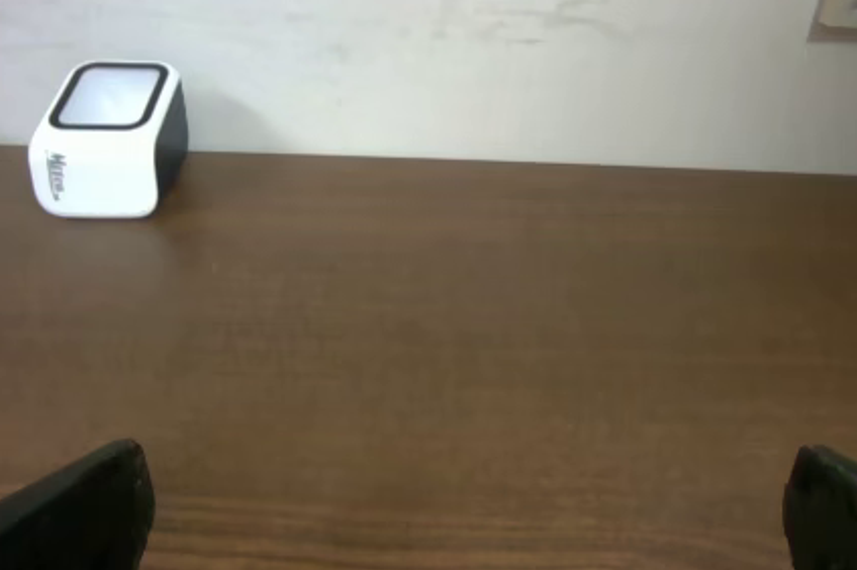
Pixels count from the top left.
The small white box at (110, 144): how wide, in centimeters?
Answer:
11.2
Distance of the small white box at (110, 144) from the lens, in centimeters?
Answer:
47.5
